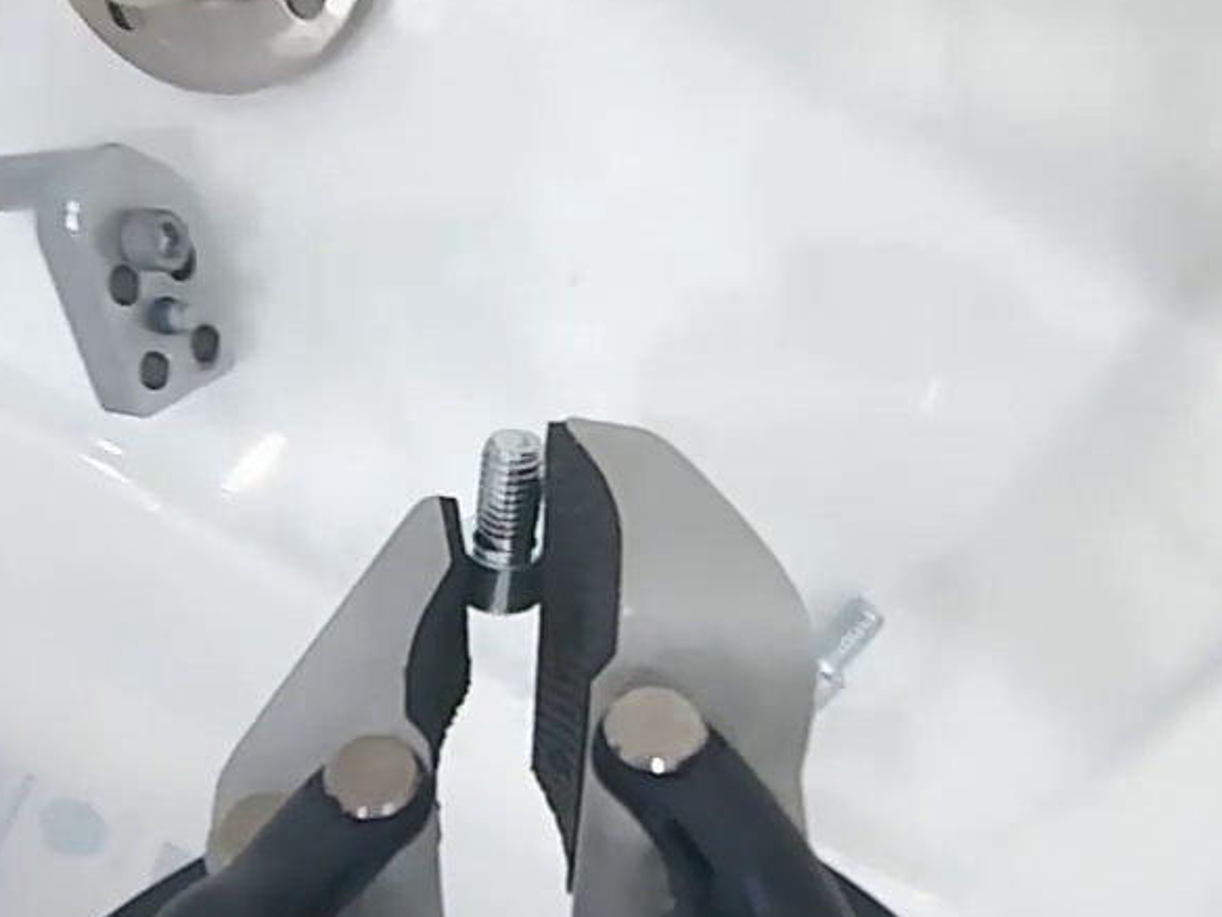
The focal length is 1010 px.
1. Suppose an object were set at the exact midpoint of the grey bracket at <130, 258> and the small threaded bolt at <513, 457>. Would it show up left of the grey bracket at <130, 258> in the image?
No
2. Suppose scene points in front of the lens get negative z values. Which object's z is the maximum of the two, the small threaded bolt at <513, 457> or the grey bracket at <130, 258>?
The small threaded bolt
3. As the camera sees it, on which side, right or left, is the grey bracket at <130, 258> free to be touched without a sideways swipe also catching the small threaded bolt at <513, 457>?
Left
